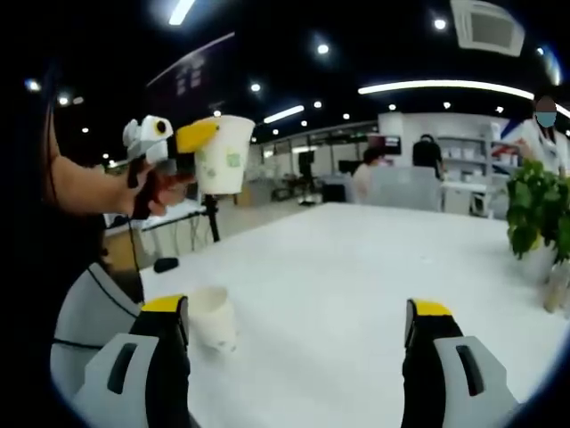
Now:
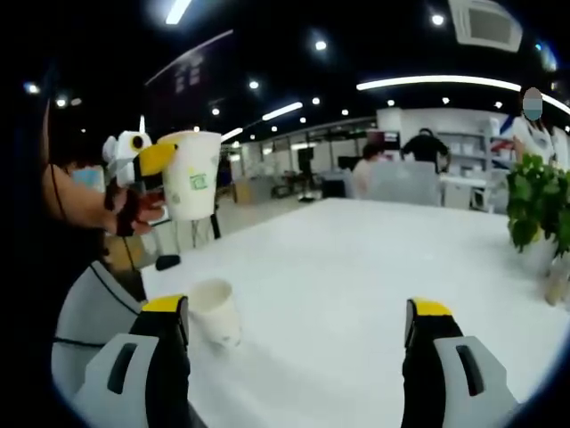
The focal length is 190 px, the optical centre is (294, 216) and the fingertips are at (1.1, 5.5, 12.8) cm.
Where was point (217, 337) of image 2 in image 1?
[213, 342]
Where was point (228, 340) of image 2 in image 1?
[224, 345]
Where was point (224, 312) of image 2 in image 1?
[221, 316]
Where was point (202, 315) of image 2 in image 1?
[197, 319]
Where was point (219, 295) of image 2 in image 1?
[215, 299]
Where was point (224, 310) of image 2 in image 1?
[221, 314]
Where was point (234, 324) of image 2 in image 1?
[230, 329]
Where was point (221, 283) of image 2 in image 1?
[217, 288]
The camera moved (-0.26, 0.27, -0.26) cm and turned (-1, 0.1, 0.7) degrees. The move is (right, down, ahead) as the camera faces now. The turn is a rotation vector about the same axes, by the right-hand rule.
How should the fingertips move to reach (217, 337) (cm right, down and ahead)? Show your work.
Same point in image 1: (213, 342)
Lens distortion: too large to triangulate
Depth ≈ 20.3 cm
Right of the camera ≈ -10.4 cm
Down from the camera ≈ 16.3 cm
From the fingertips = (right, down, depth) - fingertips = (-10.4, 16.3, 20.3) - (1.1, 5.5, 12.8) = (-11.5, 10.8, 7.5) cm
Is that point where the fingertips would close? no
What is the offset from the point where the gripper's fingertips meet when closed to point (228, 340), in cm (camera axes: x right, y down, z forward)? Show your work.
Same point in image 1: (224, 345)
Lens distortion: too large to triangulate
Depth ≈ 21.0 cm
Right of the camera ≈ -9.1 cm
Down from the camera ≈ 17.1 cm
From the fingertips = (right, down, depth) - fingertips = (-9.1, 17.1, 21.0) - (1.1, 5.5, 12.8) = (-10.2, 11.6, 8.2) cm
Is that point where the fingertips would close? no
